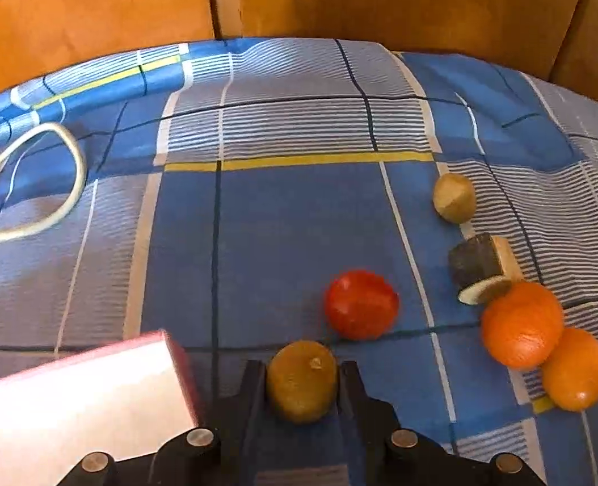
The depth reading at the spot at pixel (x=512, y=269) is 13.2 centimetres.
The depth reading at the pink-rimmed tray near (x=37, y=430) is 10.3 centimetres.
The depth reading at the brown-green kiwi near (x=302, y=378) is 10.5 centimetres.
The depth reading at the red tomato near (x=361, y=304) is 13.1 centimetres.
